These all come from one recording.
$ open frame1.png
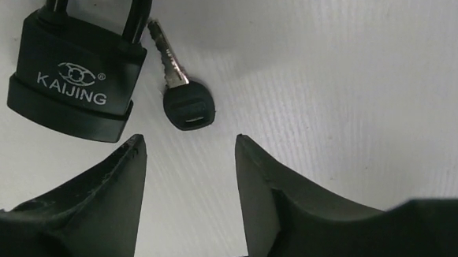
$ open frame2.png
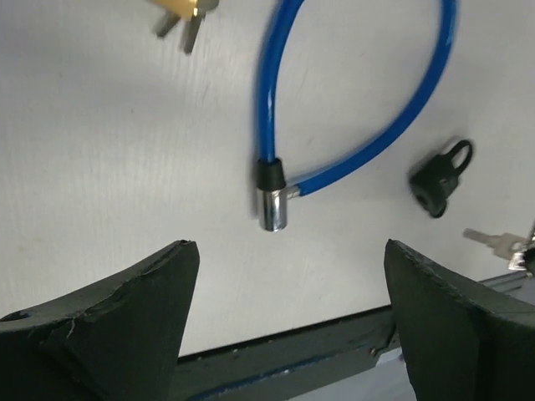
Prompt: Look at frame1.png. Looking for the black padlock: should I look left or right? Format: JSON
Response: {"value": "left"}

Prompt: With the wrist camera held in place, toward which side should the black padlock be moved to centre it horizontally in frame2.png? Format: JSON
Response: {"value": "left"}

